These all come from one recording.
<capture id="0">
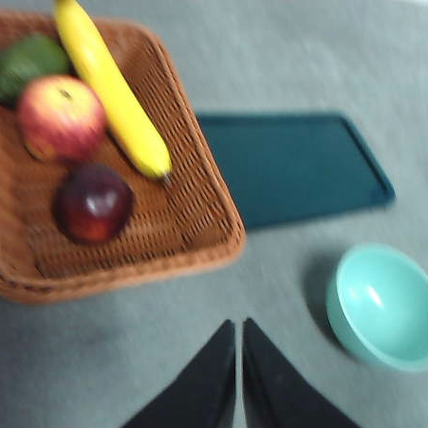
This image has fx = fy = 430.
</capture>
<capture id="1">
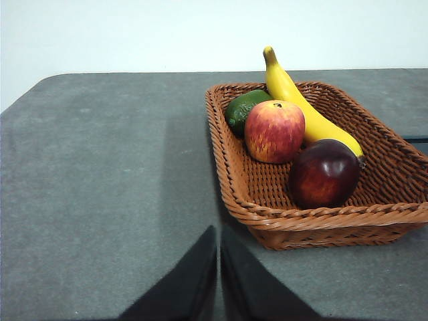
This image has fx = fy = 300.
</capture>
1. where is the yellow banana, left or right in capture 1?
right
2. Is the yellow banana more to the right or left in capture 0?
left
